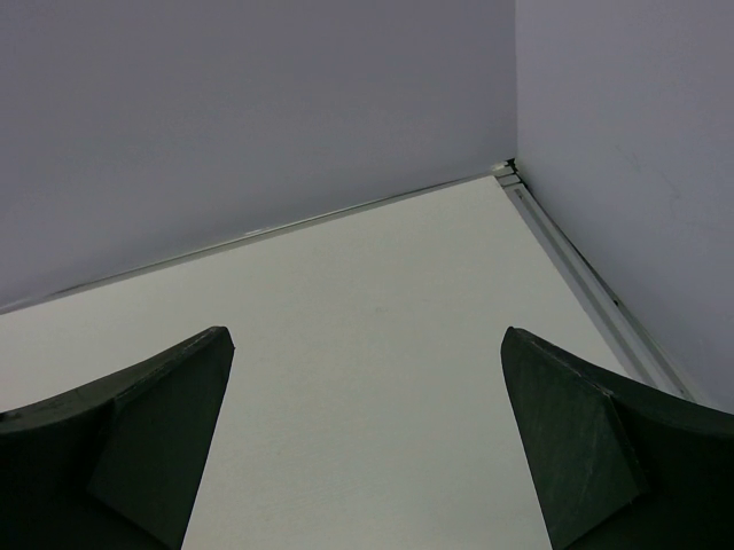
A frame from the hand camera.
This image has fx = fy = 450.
(1) depth of the surface at (304, 188)
A) 371 millimeters
B) 172 millimeters
C) 803 millimeters
D) 1737 millimeters
Solution: C
(2) Am I right that the surface at (486, 274) is closer to the camera than the surface at (665, 442), or not?
A) No
B) Yes
Solution: A
(3) how far away is the surface at (77, 486) from the surface at (271, 435)
A) 2117 millimeters
B) 4468 millimeters
C) 1003 millimeters
D) 475 millimeters
Solution: D
(4) Estimate depth: the surface at (77, 486).
A) 73 millimeters
B) 35 millimeters
C) 51 millimeters
Solution: A
(5) what is distance of the surface at (271, 435) to the camera
A) 83 millimeters
B) 519 millimeters
C) 152 millimeters
D) 281 millimeters
Solution: B
(6) how much further back is the surface at (177, 269) compared to the surface at (180, 439)
A) 688 millimeters
B) 1365 millimeters
Solution: A
